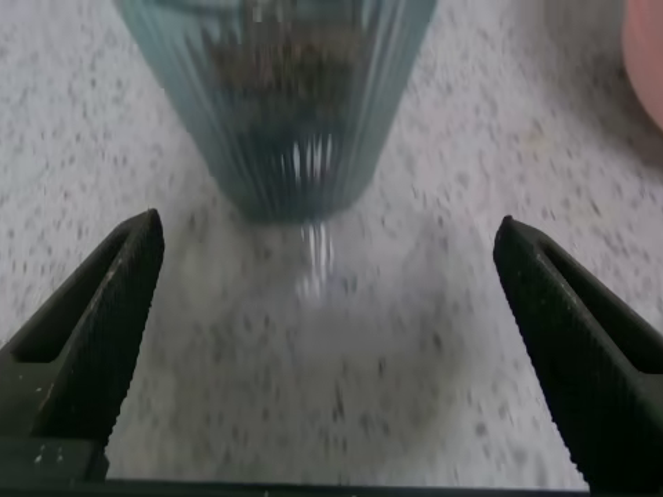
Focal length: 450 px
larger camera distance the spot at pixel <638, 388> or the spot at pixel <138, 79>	the spot at pixel <138, 79>
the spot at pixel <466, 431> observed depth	6.1 in
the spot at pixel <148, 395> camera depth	6.0 in
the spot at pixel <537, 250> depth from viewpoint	4.4 in
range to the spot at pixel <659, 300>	6.9 in
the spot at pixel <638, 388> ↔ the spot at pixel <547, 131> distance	5.9 in
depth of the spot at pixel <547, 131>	7.9 in
